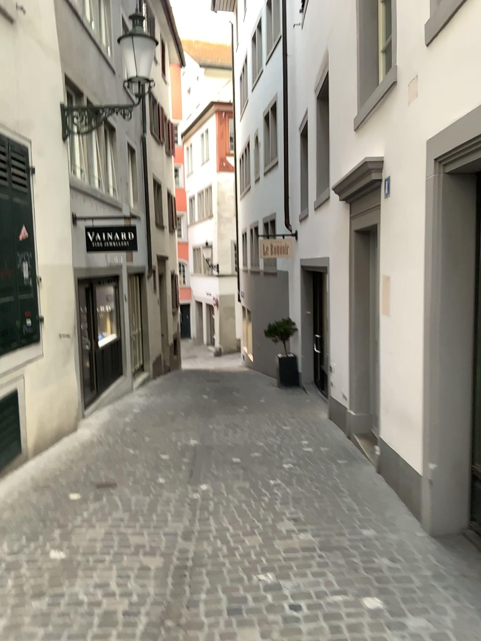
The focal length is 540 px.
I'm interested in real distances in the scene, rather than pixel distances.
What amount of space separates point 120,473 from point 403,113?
12.5 ft

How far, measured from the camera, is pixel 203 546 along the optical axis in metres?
3.38

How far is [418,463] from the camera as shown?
3.60m

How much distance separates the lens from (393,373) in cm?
431

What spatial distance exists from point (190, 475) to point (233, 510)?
97 centimetres

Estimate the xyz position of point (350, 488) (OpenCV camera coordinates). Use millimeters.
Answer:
(889, 1382, 4363)

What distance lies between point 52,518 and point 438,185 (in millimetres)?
3419

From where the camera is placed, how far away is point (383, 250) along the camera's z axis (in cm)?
446

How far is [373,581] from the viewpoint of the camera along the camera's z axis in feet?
9.36

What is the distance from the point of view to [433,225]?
3.21 metres

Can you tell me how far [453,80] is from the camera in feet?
9.33

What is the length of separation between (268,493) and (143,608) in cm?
183

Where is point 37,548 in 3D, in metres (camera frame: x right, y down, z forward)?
(-1.27, 1.44, 3.35)

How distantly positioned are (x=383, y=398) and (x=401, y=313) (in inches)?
34.9

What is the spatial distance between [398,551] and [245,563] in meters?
0.91

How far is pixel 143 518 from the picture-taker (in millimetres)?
3848

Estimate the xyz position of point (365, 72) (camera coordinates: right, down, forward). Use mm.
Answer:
(1093, -2165, 4715)

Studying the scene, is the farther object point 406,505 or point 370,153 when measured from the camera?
point 370,153

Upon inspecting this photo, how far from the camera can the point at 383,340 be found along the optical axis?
456 cm
